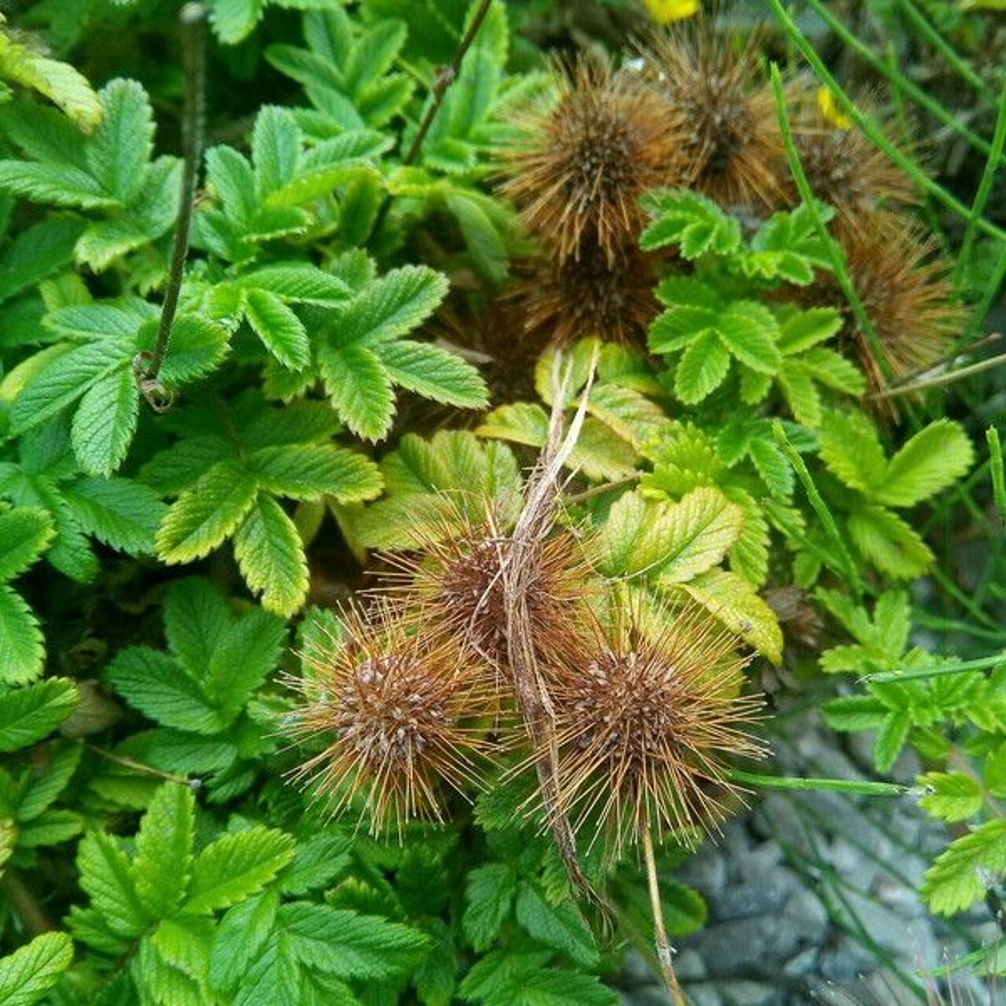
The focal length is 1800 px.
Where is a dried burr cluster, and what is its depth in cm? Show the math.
Position in the image: (512, 711)
Opposite edges: (307, 664), (753, 715)
Size in the image = √((753 − 307)² + (715 − 664)²) = 449 px
True size ≈ 5.0 cm
Depth = focal length × true size ÷ size in the image = 1800 × 5.0 ÷ 449 = 20.0 cm
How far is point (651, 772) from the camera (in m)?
0.20
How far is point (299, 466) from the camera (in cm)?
22.0
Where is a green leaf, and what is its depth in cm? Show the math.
Position in the image: (351, 943)
Opposite edges: (280, 924), (418, 958)
Size in the image = √((418 − 280)² + (958 − 924)²) = 142 px
True size ≈ 1.6 cm
Depth = focal length × true size ÷ size in the image = 1800 × 1.6 ÷ 142 = 20.3 cm
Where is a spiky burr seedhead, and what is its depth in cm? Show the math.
Position in the image: (649, 720)
Opposite edges: (636, 840), (649, 602)
Size in the image = √((649 − 636)² + (840 − 602)²) = 238 px
True size ≈ 2.6 cm
Depth = focal length × true size ÷ size in the image = 1800 × 2.6 ÷ 238 = 19.7 cm
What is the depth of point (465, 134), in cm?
25.0
